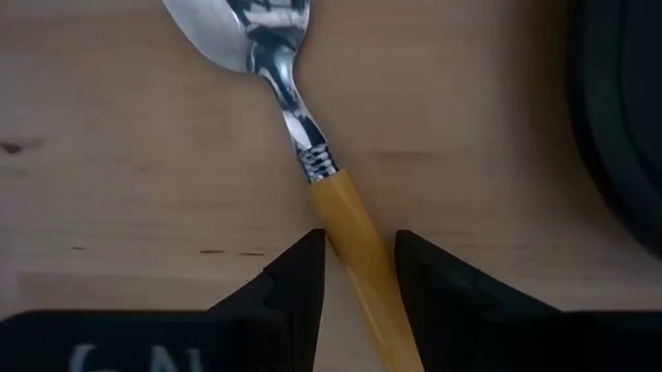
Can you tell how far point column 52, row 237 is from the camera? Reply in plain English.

0.140 meters or so.

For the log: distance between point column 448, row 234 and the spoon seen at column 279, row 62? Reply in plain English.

Just about 0.080 meters.

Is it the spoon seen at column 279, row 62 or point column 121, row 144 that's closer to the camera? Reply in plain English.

The spoon seen at column 279, row 62 is closer to the camera.

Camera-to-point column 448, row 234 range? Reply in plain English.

Looks like 0.114 meters.

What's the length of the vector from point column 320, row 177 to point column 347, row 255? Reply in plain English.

Best guess: 0.028 meters.

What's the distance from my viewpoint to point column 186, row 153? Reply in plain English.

The camera is 0.125 meters from point column 186, row 153.

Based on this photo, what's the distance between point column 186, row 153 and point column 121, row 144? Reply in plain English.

About 0.027 meters, straight-line.

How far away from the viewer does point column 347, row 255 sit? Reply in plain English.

About 0.112 meters from the camera.

